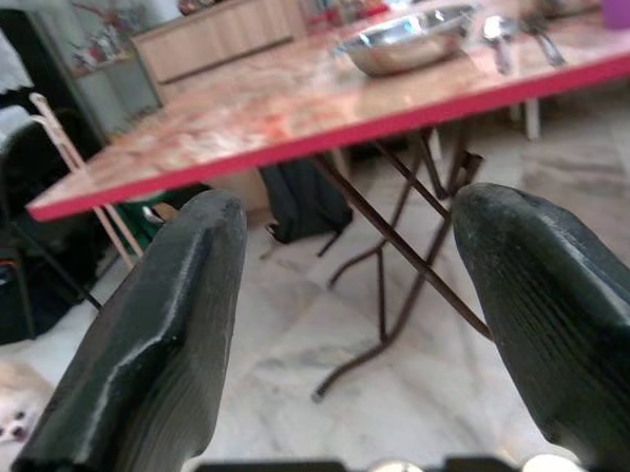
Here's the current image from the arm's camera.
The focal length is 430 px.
Input: distance from camera to the surface at (193, 149)? Roughly is fine.
Output: 53 centimeters.
Input: Is the distance from the camera to the surface at (360, 203) smaller than the distance from the camera to the surface at (156, 257)?
Output: No.
Input: Please compute the straight-line distance between the surface at (549, 437) and the surface at (596, 32). Roughly is fine.
Output: 51 centimeters.
Input: Depth estimate for the surface at (596, 32), please. Roughly is fine.
Output: 44 centimeters.
Input: Is the surface at (377, 77) in excess of 26 centimeters from the lens?
Output: Yes.
